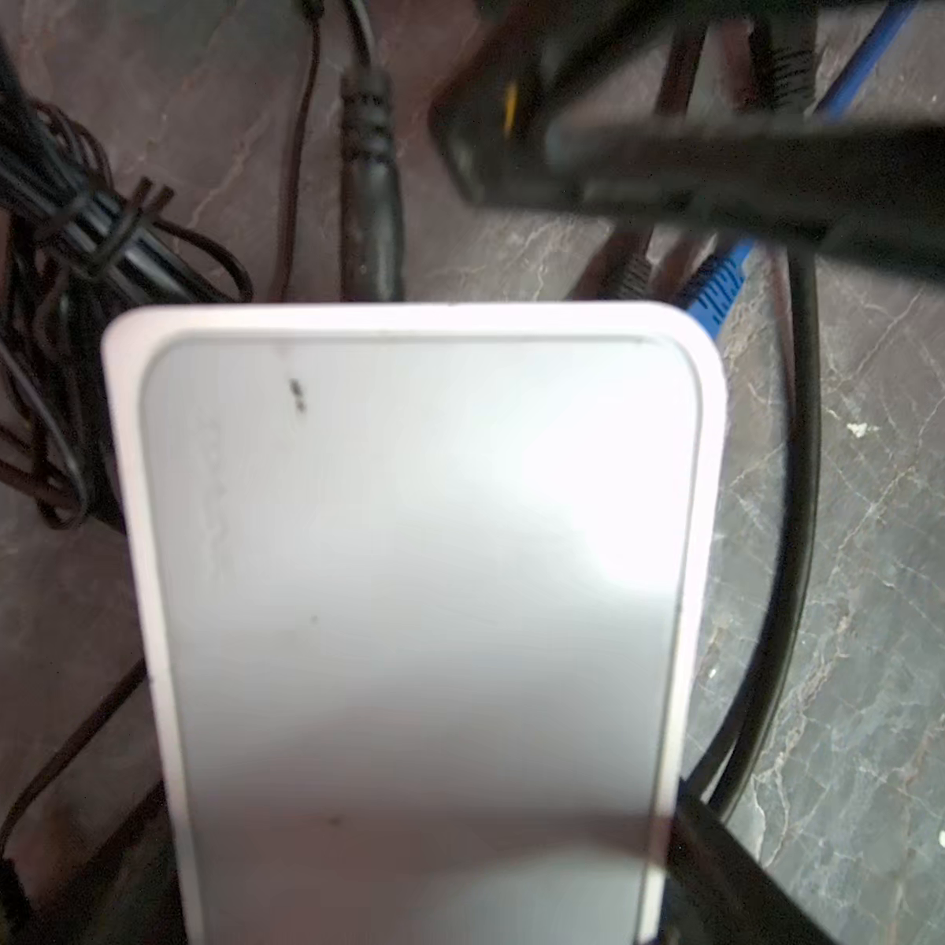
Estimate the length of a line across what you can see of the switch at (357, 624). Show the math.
Actual size ≈ 6.9 cm
Opposite edges: (140, 624), (698, 624)
Size in pixels = 698 - 140 = 558 px
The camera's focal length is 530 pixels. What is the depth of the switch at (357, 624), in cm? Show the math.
Distance = focal length · actual size / size in pixels = 530 · 6.9 / 558 = 6.6 cm
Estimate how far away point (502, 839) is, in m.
0.073
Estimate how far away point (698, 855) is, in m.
0.073
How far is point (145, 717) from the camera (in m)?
0.120
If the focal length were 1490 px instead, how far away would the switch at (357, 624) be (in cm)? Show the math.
Distance = focal length · actual size / size in pixels = 1490 · 6.9 / 558 = 18.4 cm
